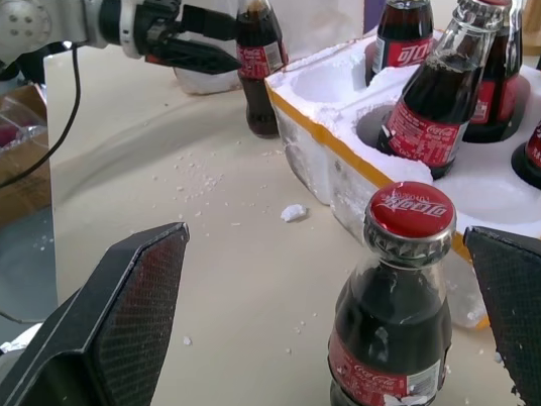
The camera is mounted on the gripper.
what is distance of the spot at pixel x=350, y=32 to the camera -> about 54.1 cm
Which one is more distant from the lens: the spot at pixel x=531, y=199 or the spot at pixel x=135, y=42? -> the spot at pixel x=135, y=42
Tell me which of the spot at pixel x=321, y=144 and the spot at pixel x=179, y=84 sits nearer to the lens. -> the spot at pixel x=321, y=144
